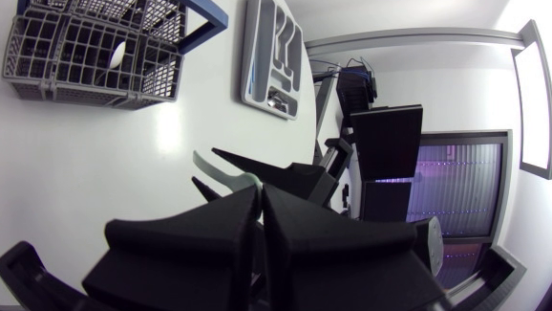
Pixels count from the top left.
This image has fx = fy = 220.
Depth to pixel (292, 73), please. Give it in metres. Number only.
0.67
ok so pixel (109, 77) and pixel (337, 117), which one is further away from the camera in this shot
pixel (337, 117)
Estimate depth: pixel (407, 208). Give it in metres. Number only.
1.51
what depth is pixel (289, 146) at
Give it in metres. Number only.
0.76
